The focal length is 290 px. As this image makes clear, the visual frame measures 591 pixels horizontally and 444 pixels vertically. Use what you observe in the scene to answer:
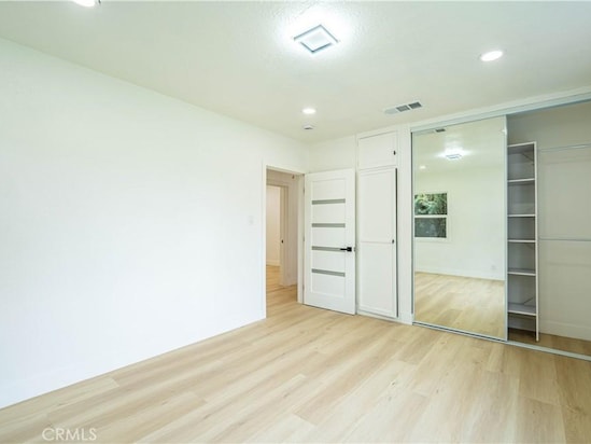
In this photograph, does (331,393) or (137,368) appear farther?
(137,368)

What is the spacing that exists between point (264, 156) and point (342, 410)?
3268mm

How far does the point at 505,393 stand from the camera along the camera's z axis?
7.31 ft

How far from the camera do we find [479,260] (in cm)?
377

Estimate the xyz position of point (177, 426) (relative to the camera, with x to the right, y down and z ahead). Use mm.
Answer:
(-788, 1369, 1978)

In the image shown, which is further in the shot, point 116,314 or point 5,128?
point 116,314

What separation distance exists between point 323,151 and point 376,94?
186 cm

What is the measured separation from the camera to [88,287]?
2642mm

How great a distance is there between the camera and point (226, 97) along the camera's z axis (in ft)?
10.5

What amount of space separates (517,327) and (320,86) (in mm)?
3843

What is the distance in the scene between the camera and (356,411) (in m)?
2.07

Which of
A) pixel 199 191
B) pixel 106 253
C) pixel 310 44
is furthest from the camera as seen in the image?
pixel 199 191

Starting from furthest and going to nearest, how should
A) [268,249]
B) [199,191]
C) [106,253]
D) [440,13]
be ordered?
1. [268,249]
2. [199,191]
3. [106,253]
4. [440,13]

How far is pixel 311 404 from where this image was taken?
2.17 metres

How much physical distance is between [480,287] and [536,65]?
2.73 m

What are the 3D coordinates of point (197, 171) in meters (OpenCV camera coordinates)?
(-1.14, -0.59, 3.45)

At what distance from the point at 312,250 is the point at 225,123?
7.78ft

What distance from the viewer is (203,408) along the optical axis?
2.16m

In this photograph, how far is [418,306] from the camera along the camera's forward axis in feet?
13.1

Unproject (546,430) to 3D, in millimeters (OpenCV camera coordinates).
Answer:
(1651, 1367, 1814)

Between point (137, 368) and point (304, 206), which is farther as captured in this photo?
point (304, 206)

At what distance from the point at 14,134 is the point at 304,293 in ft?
13.1

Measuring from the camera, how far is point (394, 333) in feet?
11.6
